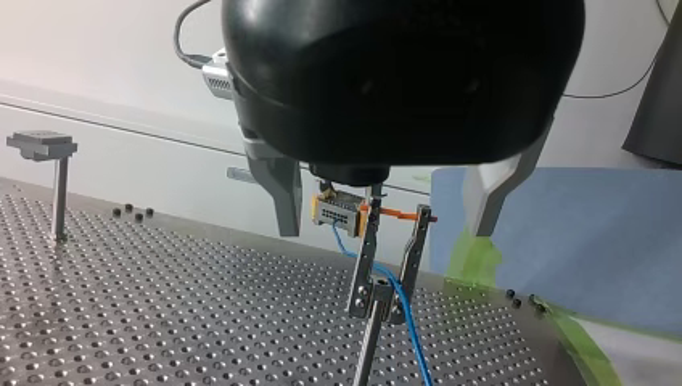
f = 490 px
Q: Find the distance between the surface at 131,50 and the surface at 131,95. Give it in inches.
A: around 4.4 inches
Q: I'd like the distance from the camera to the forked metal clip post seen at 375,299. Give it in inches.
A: around 10.0 inches
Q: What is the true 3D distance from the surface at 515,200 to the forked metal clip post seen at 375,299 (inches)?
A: around 32.8 inches
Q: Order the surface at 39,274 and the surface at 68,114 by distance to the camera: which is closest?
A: the surface at 39,274
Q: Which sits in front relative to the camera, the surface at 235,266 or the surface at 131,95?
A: the surface at 235,266
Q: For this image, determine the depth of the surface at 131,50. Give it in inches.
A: around 48.6 inches
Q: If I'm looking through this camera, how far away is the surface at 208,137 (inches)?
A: around 45.3 inches
